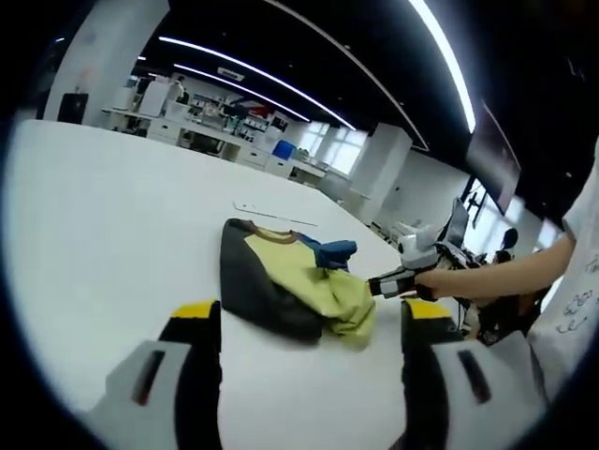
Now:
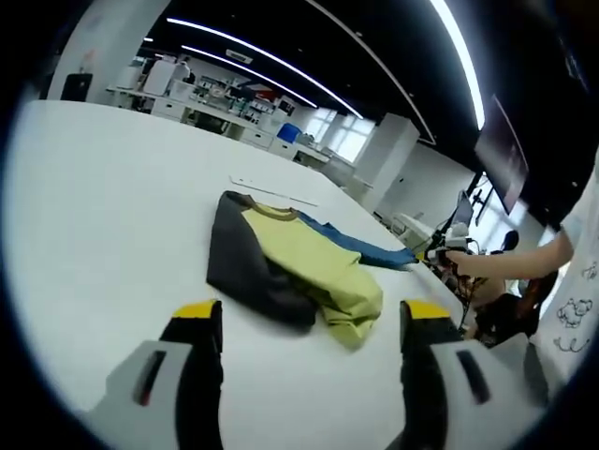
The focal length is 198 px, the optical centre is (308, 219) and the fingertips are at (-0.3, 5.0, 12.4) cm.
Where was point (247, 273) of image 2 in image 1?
[255, 295]
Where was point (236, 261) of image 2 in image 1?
[243, 285]
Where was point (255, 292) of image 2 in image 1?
[266, 313]
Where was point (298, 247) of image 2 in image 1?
[300, 269]
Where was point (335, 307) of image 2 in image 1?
[340, 320]
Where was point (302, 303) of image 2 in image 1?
[309, 320]
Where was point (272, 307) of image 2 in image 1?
[282, 325]
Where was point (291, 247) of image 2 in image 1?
[294, 268]
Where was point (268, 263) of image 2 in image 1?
[274, 286]
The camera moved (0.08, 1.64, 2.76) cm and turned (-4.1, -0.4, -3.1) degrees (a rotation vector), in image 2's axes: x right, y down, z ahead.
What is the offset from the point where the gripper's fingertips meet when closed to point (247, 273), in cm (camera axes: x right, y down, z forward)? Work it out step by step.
Match in image 1: (255, 295)
Lens distortion: small
Without the rotation = (255, 295) rotated by (4.1, 0.4, 3.1) degrees = (254, 276)
Shift in x = 254 - 247 = 7 px, too small to triangulate
Depth by eye ≈ 20.2 cm
Right of the camera ≈ -6.7 cm
Down from the camera ≈ 5.8 cm
Offset = (right, down, depth) - fingertips = (-6.7, 5.8, 20.2) - (-0.3, 5.0, 12.4) = (-6.4, 0.8, 7.8) cm
Between the fingers? no
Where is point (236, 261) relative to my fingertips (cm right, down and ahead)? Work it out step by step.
Match in image 1: (243, 285)
Lens distortion: too large to triangulate
Depth by eye ≈ 21.3 cm
Right of the camera ≈ -8.3 cm
Down from the camera ≈ 4.8 cm
Offset = (right, down, depth) - fingertips = (-8.3, 4.8, 21.3) - (-0.3, 5.0, 12.4) = (-8.0, -0.2, 8.9) cm
Between the fingers? no
